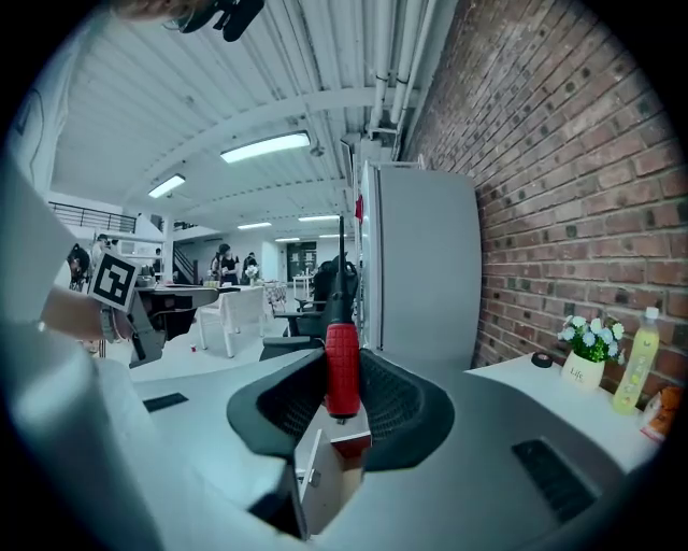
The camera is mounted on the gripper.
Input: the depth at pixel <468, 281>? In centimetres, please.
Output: 63.2 centimetres
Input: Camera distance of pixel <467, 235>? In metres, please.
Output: 0.626 metres
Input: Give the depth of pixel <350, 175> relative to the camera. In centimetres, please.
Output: 241.7 centimetres
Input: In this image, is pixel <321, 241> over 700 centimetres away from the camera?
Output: nope
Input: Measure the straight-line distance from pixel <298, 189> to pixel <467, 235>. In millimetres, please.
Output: 3396 millimetres
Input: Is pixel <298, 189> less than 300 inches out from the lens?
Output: yep
